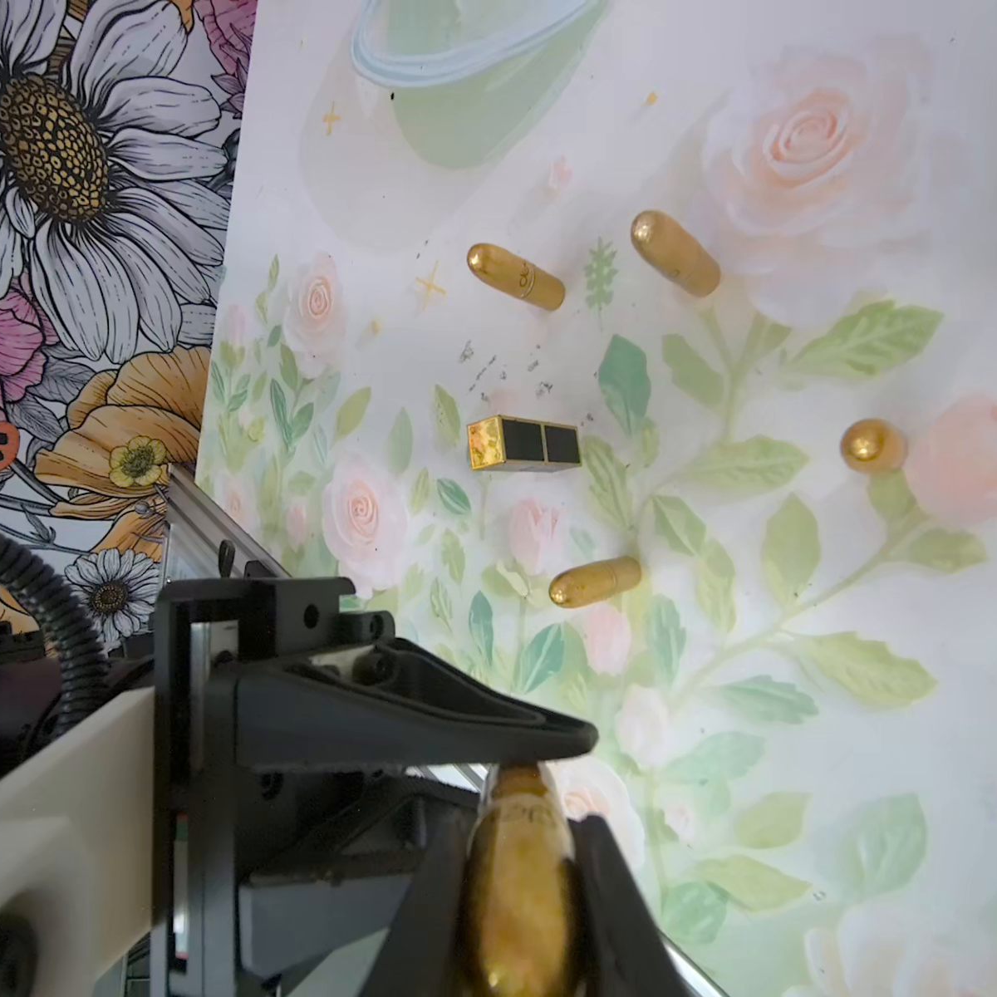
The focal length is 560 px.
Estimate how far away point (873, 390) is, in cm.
24.8
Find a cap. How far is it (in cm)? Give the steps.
Location: (519, 907)
Opposite edges: (467, 881), (573, 881)
Apparent size = 573 - 467 = 106 px
True size ≈ 1.5 cm
Depth = focal length * true size / apparent size = 560 * 1.5 / 106 = 7.9 cm
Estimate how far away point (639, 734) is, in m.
0.325
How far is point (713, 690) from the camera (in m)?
0.298
